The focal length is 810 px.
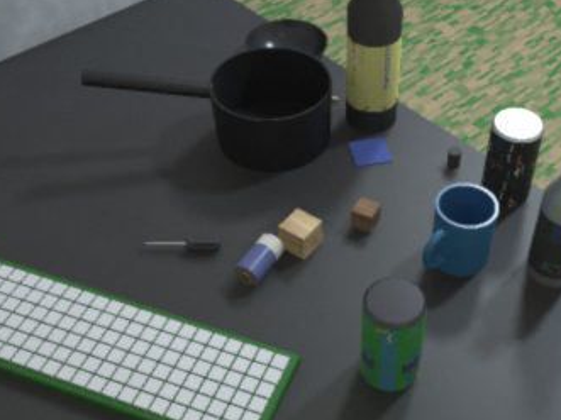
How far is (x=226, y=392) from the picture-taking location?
0.871 m

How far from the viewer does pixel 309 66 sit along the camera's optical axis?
117.8cm

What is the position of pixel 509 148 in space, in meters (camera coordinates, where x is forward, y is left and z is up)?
(0.989, -0.285, 0.077)

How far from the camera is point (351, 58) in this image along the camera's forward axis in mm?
1110

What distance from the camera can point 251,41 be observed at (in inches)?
51.75

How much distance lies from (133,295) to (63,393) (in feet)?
0.479

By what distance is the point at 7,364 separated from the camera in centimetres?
91.6

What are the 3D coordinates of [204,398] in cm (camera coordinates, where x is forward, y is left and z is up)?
(86.7, 8.0, -19.9)

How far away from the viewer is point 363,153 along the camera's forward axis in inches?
45.28

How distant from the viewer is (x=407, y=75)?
7.780ft

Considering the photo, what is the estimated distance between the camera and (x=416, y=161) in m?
1.136

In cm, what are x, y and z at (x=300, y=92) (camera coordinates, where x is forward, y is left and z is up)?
(122.2, -3.1, 17.8)

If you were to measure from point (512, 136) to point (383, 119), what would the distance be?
23.6 cm

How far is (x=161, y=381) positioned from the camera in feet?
2.903
